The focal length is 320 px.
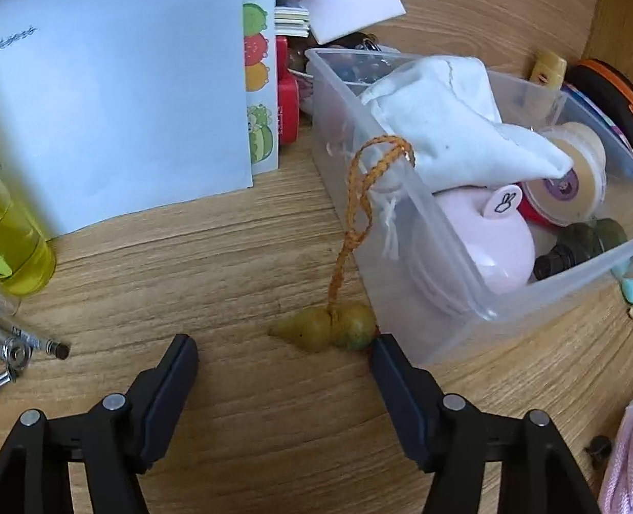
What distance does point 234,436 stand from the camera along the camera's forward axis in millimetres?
99

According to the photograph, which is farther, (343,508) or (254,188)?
(254,188)

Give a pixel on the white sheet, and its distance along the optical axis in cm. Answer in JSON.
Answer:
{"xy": [103, 97], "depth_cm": 10.3}

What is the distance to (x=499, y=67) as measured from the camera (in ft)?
0.970

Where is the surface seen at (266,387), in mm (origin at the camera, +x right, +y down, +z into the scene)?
(-18, 50, 112)

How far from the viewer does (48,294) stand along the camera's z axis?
0.397 ft

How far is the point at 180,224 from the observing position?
157 mm

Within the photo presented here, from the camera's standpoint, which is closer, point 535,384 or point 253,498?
point 253,498

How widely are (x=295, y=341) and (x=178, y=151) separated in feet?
0.356

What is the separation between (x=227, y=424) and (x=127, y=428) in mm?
46

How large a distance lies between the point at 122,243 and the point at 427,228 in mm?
149

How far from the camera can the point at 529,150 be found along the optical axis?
113mm

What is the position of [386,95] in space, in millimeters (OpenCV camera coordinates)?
(32, -71, 123)

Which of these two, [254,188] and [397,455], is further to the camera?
[254,188]

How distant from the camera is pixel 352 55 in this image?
150mm

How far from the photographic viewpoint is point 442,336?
8.1 centimetres

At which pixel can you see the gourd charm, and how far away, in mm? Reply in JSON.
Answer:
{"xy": [328, 330], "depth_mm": 123}

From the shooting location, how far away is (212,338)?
12.2 cm

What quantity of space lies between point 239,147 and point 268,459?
0.479 ft
